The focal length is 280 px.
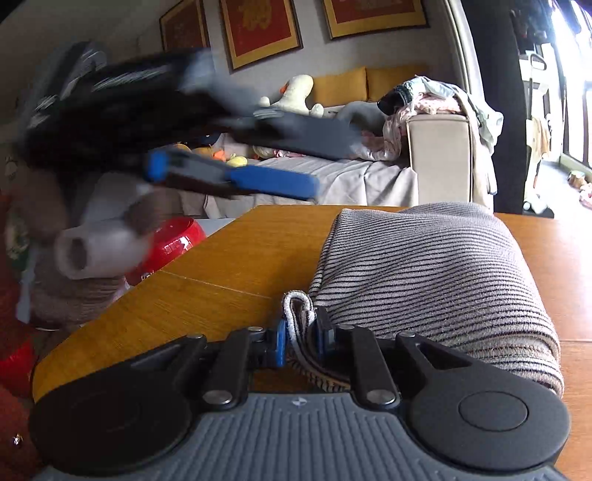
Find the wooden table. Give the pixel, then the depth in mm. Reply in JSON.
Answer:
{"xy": [207, 274], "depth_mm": 349}

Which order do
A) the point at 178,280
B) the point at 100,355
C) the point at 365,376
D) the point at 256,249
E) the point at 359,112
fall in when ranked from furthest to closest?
the point at 359,112, the point at 256,249, the point at 178,280, the point at 100,355, the point at 365,376

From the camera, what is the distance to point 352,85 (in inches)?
59.90

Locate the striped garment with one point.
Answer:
(436, 281)

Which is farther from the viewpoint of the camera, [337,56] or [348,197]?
[337,56]

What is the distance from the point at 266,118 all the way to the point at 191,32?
2.941m

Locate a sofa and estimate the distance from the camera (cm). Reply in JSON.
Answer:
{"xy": [440, 155], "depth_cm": 85.3}

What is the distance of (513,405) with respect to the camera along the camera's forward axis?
4.2cm

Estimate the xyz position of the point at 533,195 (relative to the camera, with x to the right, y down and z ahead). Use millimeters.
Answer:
(1590, -377, 1338)

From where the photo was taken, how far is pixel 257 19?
1601mm

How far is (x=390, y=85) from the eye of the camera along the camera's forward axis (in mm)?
1416

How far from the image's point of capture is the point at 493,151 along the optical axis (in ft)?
3.576

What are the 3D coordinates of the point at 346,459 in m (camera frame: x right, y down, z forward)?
(0.009, 0.039, 0.040)

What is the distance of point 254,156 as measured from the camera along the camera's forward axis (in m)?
1.905

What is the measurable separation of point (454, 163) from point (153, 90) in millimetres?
1012

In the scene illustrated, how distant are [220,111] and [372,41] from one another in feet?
6.308

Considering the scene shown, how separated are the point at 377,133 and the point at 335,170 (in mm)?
493

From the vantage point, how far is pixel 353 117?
1434mm

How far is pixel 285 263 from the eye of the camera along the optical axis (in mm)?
338

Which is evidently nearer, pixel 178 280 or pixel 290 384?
pixel 290 384
